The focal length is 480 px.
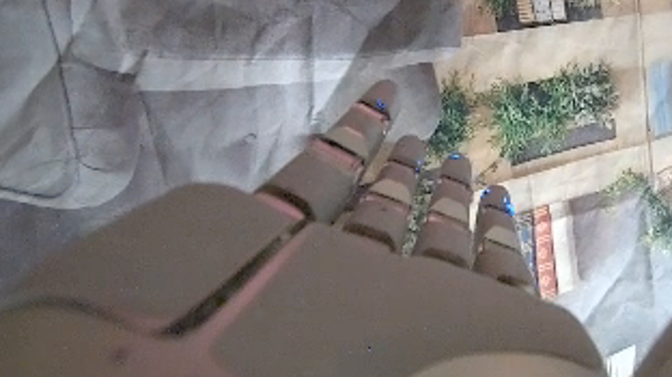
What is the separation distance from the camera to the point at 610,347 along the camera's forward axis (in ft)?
2.506

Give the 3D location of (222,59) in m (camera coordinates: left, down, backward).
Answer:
(0.120, -0.140, -0.609)

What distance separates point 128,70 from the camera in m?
0.601

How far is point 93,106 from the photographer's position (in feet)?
1.978

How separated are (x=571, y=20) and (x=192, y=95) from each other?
0.537m

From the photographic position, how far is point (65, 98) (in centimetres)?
60.1

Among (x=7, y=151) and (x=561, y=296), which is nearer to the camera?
(x=7, y=151)

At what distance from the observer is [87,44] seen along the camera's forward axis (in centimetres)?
59.7

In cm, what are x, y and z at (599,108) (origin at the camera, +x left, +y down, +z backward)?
(-43.1, -11.9, -70.2)

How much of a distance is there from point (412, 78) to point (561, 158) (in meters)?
0.277

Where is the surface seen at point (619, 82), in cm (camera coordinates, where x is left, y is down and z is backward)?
(-46.8, -16.1, -69.8)

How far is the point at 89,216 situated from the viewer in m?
0.613

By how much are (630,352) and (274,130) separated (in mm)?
692

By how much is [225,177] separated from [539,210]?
0.445 metres

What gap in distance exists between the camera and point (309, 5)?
62.5cm

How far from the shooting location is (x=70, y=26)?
1.948ft

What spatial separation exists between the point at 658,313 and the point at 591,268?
18.4 cm

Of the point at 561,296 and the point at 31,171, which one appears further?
the point at 561,296

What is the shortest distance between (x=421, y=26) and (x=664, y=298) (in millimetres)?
640

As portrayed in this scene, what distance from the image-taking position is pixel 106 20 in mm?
595
